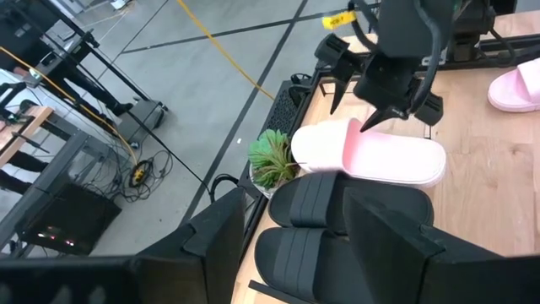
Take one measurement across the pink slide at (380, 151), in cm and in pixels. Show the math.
True size ~ 24.7 cm
Endpoints: (291, 139), (444, 160)
Apparent size = sqrt((444 - 291)**2 + (160 - 139)**2) = 154 px
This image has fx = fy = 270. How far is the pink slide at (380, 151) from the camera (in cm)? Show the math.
Depth = focal length * true size / apparent size = 270 * 24.7 / 154 = 43.3 cm
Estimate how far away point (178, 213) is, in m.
2.047
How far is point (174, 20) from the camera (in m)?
4.344
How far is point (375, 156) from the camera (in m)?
0.424
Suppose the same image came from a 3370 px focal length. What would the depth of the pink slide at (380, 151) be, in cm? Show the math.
Depth = focal length * true size / apparent size = 3370 * 24.7 / 154 = 540.5 cm
